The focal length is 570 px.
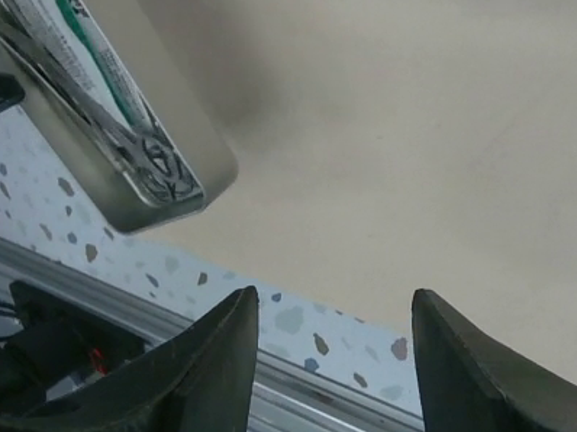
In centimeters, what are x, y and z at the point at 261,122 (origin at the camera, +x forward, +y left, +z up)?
(36.1, 1.6, 5.8)

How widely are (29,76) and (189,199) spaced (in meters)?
0.10

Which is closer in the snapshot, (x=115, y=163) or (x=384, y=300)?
(x=115, y=163)

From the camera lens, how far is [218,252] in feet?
1.44

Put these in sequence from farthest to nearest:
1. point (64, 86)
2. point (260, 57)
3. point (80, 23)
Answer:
point (260, 57), point (64, 86), point (80, 23)

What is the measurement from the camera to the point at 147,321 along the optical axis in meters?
0.55

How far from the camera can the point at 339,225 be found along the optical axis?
359 millimetres

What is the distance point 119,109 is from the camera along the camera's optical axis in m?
0.29

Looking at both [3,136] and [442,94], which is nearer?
[442,94]

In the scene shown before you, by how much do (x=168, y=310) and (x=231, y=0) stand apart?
11.39 inches

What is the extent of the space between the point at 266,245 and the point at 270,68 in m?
0.13

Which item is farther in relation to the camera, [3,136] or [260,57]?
[3,136]

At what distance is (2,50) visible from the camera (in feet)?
1.00

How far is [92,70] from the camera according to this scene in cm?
28.1

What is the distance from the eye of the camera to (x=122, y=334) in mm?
570

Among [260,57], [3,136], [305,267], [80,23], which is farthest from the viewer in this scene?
[3,136]

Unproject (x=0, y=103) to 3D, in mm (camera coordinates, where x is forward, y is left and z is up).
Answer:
(301, 145, 57)

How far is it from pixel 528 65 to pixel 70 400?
0.24 metres

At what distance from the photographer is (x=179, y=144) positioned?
0.862 ft

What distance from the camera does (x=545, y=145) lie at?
0.26 meters

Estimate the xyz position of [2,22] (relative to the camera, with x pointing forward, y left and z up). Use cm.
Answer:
(30.1, 14.4, 9.7)

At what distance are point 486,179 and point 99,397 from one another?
0.819 feet
